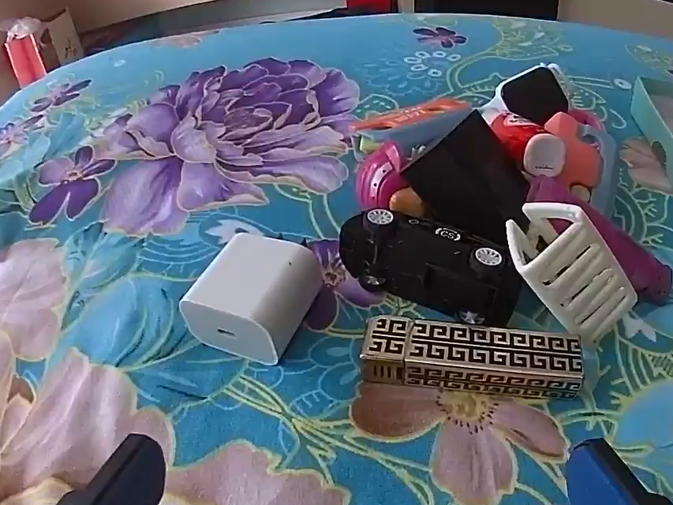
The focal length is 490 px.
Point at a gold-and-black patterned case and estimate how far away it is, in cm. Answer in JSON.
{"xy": [403, 351], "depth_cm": 16.5}
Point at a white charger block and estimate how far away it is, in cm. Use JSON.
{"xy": [245, 304], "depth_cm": 16.8}
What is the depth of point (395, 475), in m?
0.149
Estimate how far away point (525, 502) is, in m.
0.139
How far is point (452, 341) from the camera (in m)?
0.167
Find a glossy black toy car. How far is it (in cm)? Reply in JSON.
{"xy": [434, 265], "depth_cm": 17.8}
